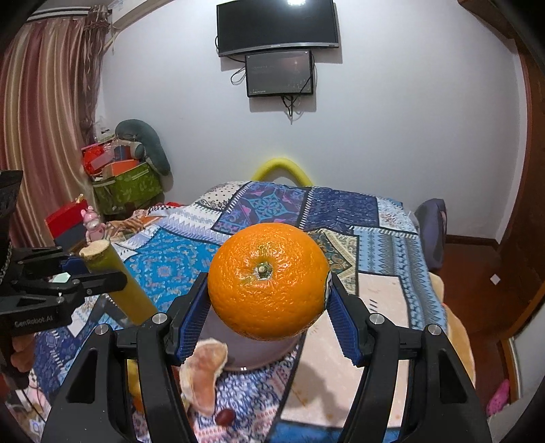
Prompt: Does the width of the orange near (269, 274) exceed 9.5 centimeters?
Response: no

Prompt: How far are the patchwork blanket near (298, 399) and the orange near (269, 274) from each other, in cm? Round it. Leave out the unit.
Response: 22

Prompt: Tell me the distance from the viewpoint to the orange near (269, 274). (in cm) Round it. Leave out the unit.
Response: 9

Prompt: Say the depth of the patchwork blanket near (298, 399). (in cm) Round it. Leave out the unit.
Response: 19

